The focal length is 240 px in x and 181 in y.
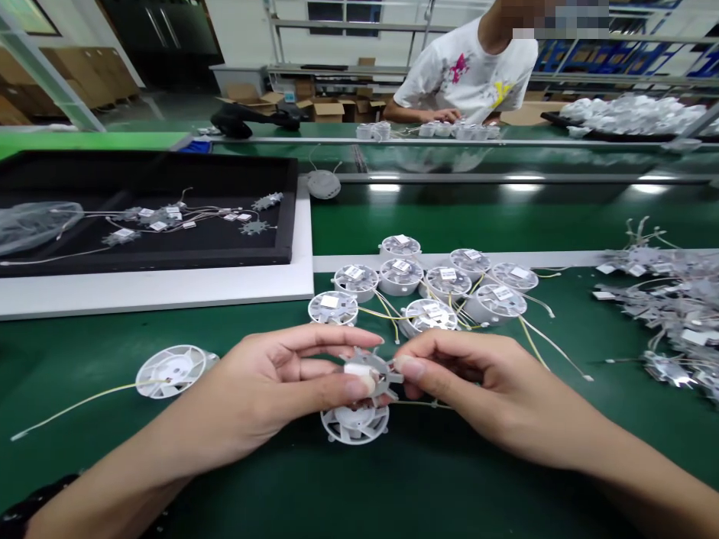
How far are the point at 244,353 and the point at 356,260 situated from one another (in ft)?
0.755

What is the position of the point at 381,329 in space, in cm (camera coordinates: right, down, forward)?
(2.4, 8.9, 26.9)

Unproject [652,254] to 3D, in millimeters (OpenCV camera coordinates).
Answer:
(388, -27, 330)

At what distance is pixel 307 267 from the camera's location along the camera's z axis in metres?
0.298

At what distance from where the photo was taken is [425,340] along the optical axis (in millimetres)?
150

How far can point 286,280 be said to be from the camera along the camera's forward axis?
0.906 ft

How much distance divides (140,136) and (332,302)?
0.916 m

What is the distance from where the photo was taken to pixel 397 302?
0.296m

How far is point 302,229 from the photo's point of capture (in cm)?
36.2

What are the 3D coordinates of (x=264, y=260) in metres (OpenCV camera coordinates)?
(-0.119, -0.015, 0.290)

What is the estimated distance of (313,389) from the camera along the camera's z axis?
0.124 meters

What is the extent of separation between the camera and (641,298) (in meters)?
0.296

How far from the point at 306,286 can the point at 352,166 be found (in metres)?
0.504

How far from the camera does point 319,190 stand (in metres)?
0.436

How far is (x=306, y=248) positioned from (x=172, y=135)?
767 mm

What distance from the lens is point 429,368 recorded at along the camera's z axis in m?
0.143
